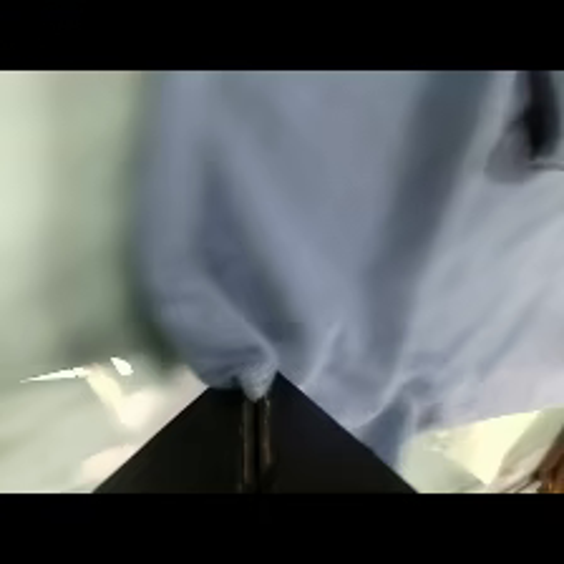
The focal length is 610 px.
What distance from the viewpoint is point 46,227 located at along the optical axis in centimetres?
11.6

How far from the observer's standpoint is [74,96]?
10.6 centimetres

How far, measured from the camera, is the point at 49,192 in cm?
11.2

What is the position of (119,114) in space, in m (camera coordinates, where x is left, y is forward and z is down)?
(0.026, 0.111, -0.033)

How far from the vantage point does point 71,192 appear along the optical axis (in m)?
0.12

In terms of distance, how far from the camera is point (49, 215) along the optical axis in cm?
11.5

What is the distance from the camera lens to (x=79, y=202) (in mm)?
116

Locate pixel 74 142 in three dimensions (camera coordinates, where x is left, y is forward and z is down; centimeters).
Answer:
(3.4, 11.0, -2.7)

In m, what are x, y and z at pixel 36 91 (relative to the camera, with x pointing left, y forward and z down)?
(0.038, 0.102, -0.034)

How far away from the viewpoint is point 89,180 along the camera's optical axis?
11.5 cm

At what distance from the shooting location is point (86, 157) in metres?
0.11

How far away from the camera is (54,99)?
10.4 cm
